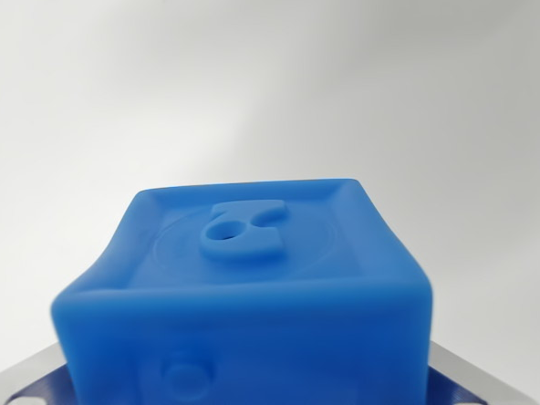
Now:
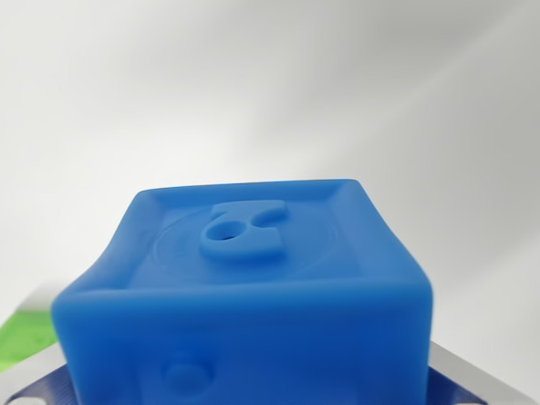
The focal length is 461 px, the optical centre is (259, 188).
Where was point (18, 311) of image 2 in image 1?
out of view
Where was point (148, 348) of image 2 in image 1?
on the gripper
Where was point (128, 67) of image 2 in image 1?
out of view
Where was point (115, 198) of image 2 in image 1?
out of view
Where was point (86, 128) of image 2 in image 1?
out of view
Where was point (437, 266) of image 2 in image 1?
out of view
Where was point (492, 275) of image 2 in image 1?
out of view
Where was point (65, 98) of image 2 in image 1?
out of view
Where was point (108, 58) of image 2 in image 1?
out of view
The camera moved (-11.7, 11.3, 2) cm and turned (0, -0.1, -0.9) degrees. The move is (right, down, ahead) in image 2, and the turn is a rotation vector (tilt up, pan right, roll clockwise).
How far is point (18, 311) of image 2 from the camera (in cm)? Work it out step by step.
In image 1: out of view, so can't triangulate
Depth: about 30.8 cm
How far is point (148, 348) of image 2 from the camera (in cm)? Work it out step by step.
In image 1: it moves with the camera, so can't triangulate
Depth: about 7.1 cm
